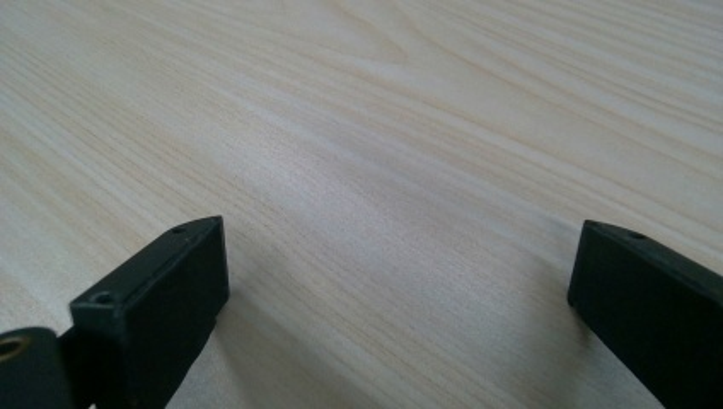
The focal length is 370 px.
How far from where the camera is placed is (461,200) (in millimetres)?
114

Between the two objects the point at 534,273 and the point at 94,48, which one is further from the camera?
the point at 94,48

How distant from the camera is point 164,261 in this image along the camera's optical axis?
6.3cm

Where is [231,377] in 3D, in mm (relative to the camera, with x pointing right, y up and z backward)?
(-32, -43, -92)

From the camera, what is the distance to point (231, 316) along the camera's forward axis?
0.10 meters

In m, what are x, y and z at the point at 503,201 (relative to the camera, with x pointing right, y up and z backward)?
(0.044, 0.001, -0.113)

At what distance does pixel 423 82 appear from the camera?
0.444 feet

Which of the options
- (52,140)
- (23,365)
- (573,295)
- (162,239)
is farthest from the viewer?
(52,140)

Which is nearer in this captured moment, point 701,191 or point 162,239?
point 162,239

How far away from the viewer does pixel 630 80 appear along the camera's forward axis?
0.446 feet

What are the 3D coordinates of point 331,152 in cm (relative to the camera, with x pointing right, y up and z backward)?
(-1.0, 1.7, -12.1)

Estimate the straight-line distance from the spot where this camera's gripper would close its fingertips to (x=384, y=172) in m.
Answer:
0.02

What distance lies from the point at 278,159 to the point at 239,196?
0.02 m

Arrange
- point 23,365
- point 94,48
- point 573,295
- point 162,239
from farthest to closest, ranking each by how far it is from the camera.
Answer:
point 94,48, point 573,295, point 162,239, point 23,365

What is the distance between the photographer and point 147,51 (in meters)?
0.14

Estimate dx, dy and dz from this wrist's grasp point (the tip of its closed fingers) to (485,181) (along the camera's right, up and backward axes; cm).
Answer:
(3.0, 1.4, -0.4)

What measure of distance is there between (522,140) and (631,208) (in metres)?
0.04

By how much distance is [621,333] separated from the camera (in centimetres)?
7.2

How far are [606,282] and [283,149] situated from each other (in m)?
0.10

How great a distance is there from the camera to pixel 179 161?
0.12 meters

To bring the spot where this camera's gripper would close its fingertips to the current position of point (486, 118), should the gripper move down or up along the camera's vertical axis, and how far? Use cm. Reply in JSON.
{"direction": "up", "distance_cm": 3.6}

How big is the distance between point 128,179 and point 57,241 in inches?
1.01

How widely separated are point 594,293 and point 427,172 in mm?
57

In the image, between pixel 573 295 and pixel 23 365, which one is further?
pixel 573 295

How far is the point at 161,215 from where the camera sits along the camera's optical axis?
0.11 m

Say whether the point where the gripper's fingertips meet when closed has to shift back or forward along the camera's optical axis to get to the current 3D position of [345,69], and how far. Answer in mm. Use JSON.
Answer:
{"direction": "forward", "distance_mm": 26}

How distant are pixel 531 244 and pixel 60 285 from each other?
133 mm
